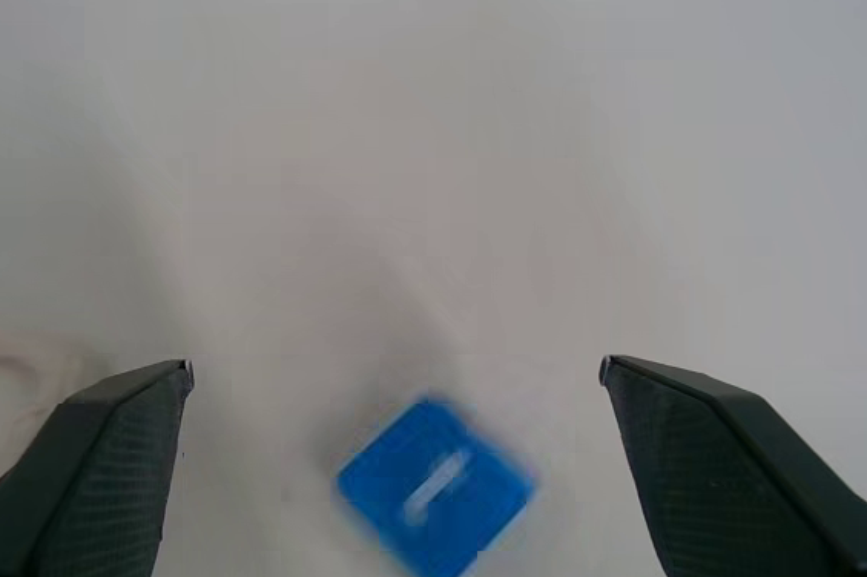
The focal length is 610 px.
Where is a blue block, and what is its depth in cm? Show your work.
Pixel: (431, 484)
Endpoints: (379, 437), (489, 542)
Size in the image = sqrt((489 - 379)^2 + (542 - 437)^2) = 152 px
Physical size ≈ 3.1 cm
Distance = focal length * physical size / size in the image = 610 * 3.1 / 152 = 12.4 cm
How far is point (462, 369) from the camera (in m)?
0.149
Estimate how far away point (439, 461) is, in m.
0.127
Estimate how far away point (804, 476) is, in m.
0.063
